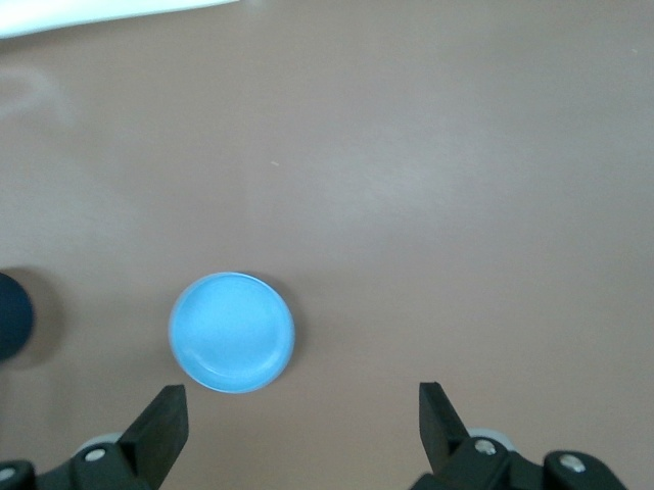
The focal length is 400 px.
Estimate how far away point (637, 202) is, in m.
0.634
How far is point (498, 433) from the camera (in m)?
0.666
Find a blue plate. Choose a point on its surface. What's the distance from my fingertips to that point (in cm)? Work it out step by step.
Where the fingertips would meet: pixel (303, 390), depth ≈ 16.4 cm
Blue plate: pixel (232, 331), depth ≈ 65.6 cm
Forward = object depth − fingertip depth = 65.6 − 16.4 = 49.2 cm
Right of the fingertips ≈ -15.0 cm
Down from the fingertips ≈ 8.1 cm
Total distance = √(forward² + right² + down²) = √(49.2² + (-15.0)² + 8.1²) = 52.1 cm
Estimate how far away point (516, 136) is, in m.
0.630
